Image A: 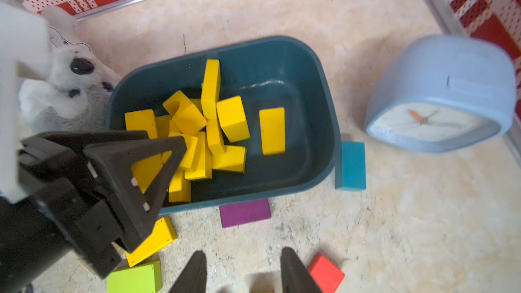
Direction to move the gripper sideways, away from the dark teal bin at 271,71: left.
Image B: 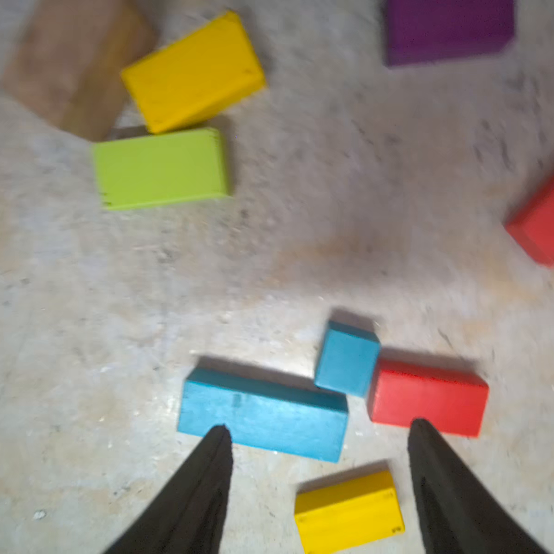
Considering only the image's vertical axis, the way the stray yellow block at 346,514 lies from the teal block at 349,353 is down.
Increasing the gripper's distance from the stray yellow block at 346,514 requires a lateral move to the left.
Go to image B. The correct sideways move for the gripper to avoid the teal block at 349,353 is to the left.
